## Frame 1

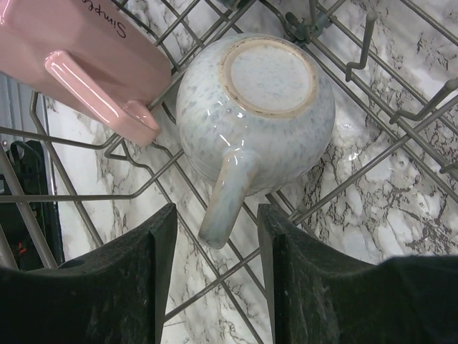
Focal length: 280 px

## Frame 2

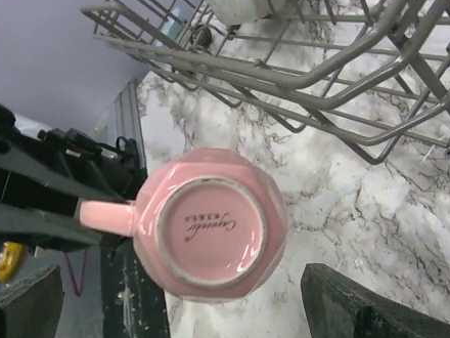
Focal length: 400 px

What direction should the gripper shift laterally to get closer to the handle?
left

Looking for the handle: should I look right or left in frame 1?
left

